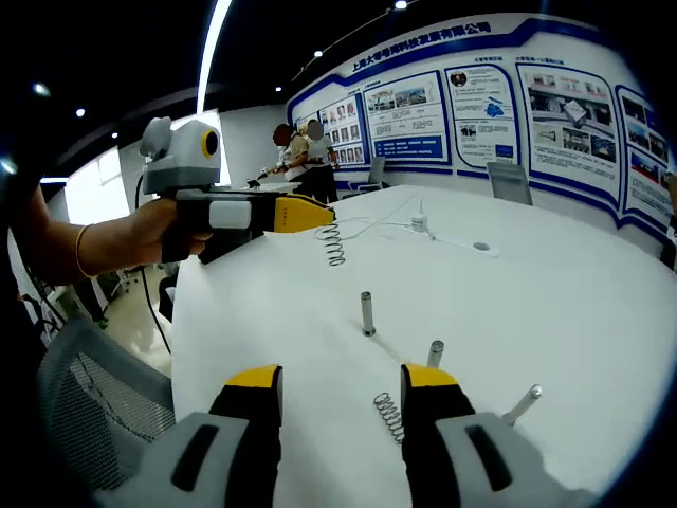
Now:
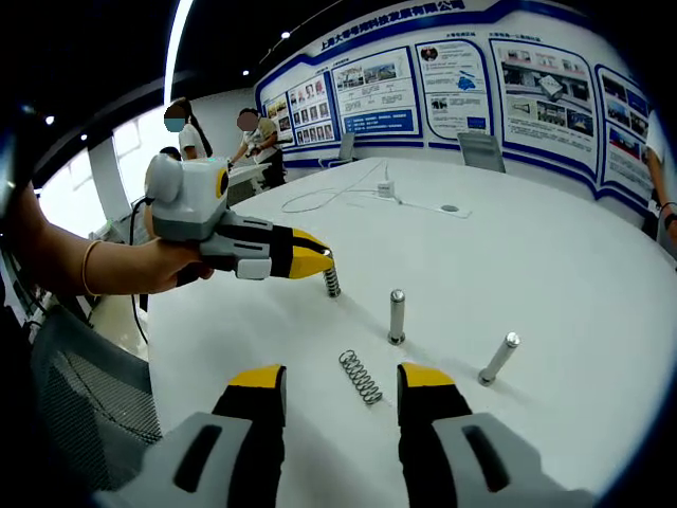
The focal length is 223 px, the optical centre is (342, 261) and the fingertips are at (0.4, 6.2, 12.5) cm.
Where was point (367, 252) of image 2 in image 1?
[402, 291]
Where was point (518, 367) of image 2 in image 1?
[540, 416]
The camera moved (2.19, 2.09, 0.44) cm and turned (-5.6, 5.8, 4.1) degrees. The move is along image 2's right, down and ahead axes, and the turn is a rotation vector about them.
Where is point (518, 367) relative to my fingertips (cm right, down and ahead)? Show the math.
Match in image 1: (540, 416)
Lens distortion: too large to triangulate
Depth by eye ≈ 13.8 cm
Right of the camera ≈ 16.1 cm
Down from the camera ≈ 9.7 cm
From the fingertips = (right, down, depth) - fingertips = (16.1, 9.7, 13.8) - (0.4, 6.2, 12.5) = (15.7, 3.5, 1.3) cm
Between the fingers? no
